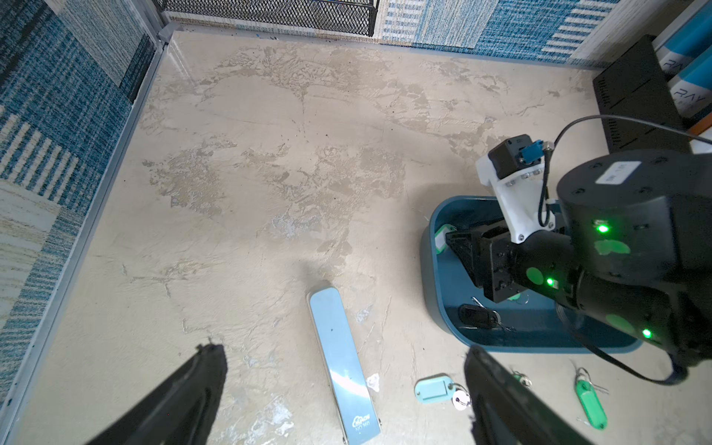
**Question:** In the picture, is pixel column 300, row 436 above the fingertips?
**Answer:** no

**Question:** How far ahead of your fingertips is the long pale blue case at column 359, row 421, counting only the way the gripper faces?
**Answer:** 6.5 centimetres

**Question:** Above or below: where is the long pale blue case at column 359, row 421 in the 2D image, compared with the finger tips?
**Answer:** below

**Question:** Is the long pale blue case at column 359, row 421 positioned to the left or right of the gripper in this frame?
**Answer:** right

